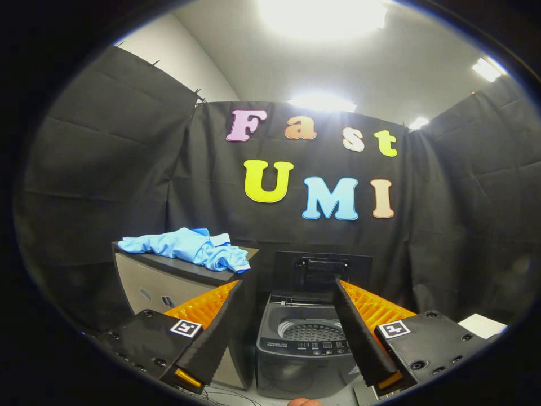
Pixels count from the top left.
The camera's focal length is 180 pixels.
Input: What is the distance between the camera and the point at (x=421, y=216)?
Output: Maybe 84.9 cm.
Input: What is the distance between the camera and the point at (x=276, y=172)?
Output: Maybe 117.1 cm.
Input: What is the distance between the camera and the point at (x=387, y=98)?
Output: Maybe 155.1 cm.
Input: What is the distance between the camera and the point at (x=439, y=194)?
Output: Maybe 73.7 cm.
